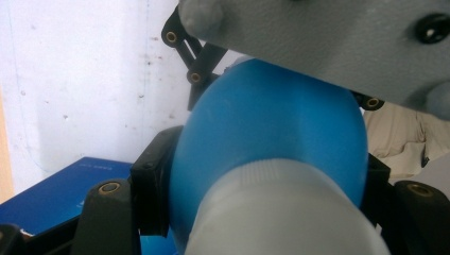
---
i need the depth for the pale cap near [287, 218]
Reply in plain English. 4.4 cm from the camera.
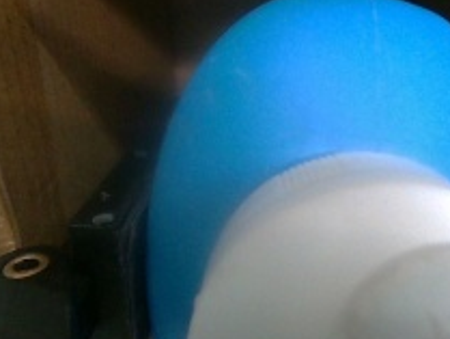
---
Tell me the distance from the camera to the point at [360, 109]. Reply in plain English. It's roughly 7.4 cm from the lens.
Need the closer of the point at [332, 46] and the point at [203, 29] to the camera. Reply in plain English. The point at [332, 46], it seems.
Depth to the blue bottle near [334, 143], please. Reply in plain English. Maybe 7.4 cm.
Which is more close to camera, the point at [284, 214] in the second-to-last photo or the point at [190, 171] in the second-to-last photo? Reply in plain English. Looks like the point at [284, 214] in the second-to-last photo.
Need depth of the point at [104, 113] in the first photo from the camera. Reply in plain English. Maybe 31.6 cm.
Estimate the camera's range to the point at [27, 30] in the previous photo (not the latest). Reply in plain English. It's roughly 29.7 cm from the lens.
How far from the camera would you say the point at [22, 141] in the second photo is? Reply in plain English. I'd estimate 7.6 cm.
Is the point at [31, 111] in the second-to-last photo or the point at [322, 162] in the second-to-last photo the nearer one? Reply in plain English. The point at [322, 162] in the second-to-last photo is closest.
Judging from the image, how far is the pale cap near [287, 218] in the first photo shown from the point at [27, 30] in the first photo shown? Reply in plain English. Just about 39.7 cm.
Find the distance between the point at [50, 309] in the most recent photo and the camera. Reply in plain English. Roughly 6.9 cm from the viewpoint.
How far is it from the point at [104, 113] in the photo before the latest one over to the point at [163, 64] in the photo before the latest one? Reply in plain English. Just about 10.8 cm.
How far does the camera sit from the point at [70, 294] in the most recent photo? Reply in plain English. Depth: 7.2 cm.
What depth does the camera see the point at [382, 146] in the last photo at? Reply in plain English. Depth: 7.4 cm.
